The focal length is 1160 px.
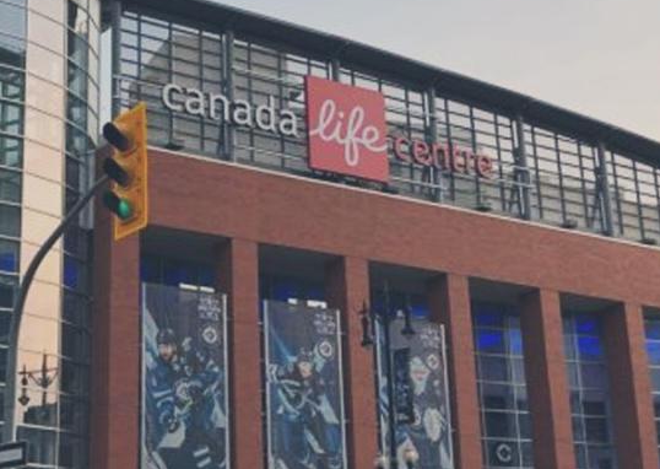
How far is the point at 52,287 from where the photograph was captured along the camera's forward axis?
39.7 m

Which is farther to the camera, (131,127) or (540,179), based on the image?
(540,179)

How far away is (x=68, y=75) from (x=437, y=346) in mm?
19016

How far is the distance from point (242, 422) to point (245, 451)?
1043 millimetres

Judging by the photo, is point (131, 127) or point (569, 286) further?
point (569, 286)

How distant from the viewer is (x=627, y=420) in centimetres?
5588

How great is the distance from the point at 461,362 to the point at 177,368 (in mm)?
14030

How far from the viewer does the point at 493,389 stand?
5326cm

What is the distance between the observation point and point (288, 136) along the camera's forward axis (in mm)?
49208

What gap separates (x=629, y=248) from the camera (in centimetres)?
5766

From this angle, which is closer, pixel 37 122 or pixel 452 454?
pixel 37 122

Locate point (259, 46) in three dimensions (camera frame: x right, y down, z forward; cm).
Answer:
(-309, -818, 5026)

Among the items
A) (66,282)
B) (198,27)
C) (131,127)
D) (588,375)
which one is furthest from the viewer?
(588,375)

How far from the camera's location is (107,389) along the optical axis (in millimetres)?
39601

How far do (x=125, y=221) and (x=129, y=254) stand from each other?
29299 millimetres

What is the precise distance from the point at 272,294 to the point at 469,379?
9.11 meters

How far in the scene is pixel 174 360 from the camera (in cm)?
4137

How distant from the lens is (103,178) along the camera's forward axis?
1304cm

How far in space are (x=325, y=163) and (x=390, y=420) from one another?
11395 mm

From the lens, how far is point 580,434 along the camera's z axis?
5564 cm

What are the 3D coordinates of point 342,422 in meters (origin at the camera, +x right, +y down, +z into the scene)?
(0.47, 7.41, 45.66)

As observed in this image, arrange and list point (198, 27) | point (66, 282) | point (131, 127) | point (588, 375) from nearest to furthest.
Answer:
point (131, 127)
point (66, 282)
point (198, 27)
point (588, 375)

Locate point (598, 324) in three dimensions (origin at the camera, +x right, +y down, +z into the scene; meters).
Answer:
(13.11, 4.45, 58.39)
